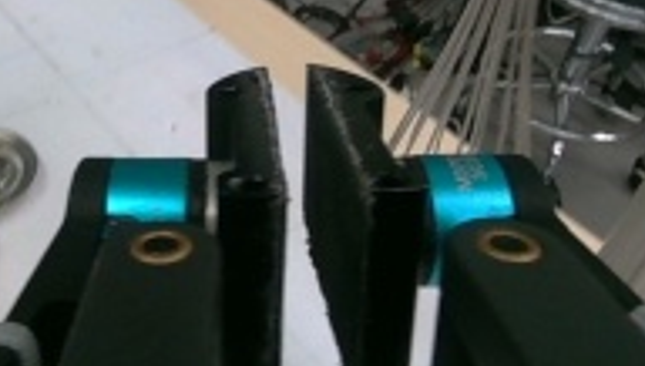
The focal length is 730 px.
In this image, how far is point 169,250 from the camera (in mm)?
68

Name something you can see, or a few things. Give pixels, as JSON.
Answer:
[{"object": "whisk wires", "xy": [471, 58]}]

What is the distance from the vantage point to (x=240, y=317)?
0.084 metres

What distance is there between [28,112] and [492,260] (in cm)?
49.7

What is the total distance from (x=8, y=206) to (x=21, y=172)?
2.3 cm

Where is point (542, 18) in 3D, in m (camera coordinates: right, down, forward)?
(0.497, -0.383, 1.740)

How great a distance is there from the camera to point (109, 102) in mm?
525

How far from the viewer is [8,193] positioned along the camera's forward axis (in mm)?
443

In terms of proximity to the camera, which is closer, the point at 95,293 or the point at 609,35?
the point at 95,293

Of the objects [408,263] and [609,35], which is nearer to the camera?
[408,263]

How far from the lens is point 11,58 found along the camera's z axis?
546 mm

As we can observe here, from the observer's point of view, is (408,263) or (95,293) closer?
(95,293)

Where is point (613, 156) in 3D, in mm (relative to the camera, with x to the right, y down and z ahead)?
(566, -60, 1553)

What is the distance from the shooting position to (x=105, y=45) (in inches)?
22.43

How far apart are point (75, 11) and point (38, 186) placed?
203mm

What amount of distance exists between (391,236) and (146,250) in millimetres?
28

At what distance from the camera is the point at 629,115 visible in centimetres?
147.5

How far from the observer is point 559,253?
0.073m
